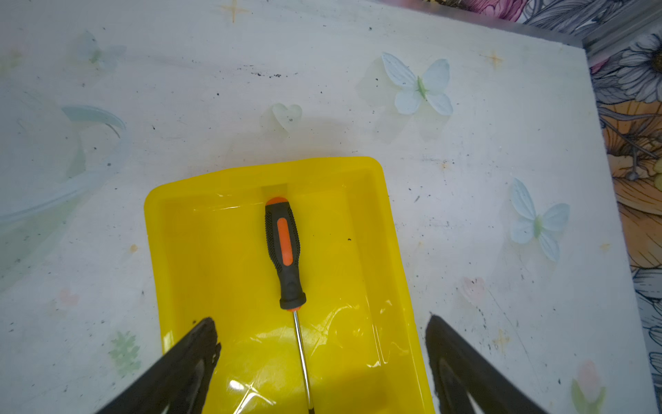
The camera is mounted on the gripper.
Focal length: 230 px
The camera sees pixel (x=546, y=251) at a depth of 0.319m.
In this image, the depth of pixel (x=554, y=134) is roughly 0.359m.
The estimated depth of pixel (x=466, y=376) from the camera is 0.073m.
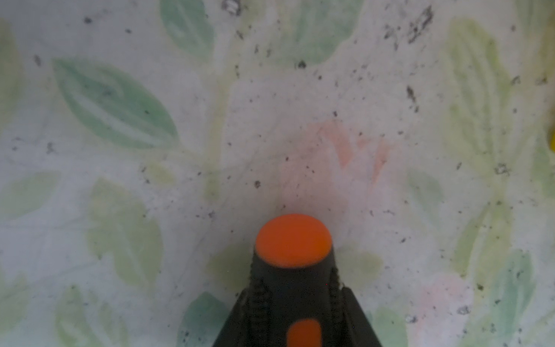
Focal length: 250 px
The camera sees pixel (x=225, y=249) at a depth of 0.095m.
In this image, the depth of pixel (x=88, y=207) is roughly 0.088m.
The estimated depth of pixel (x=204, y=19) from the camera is 0.077m.
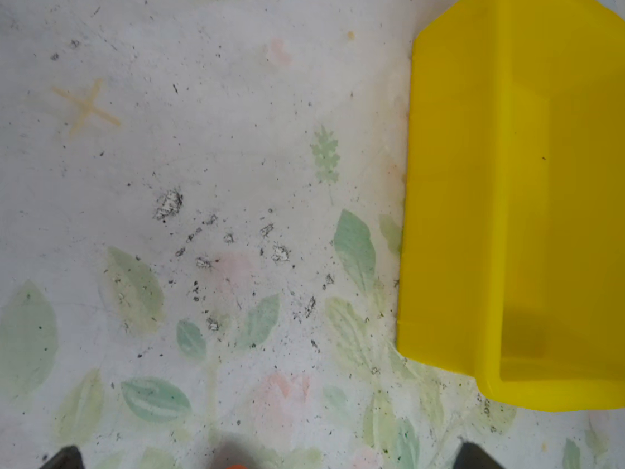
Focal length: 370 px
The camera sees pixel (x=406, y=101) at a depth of 0.286m.
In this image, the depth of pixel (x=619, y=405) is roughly 0.249m.
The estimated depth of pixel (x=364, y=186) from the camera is 0.260m.
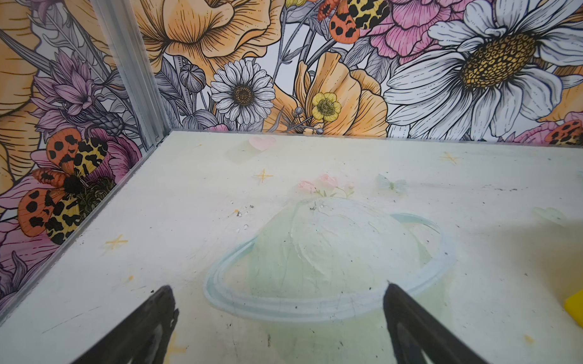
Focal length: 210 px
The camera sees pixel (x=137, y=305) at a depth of 0.189m.
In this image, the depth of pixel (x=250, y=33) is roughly 0.358m.
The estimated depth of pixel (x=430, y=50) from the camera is 0.370m.
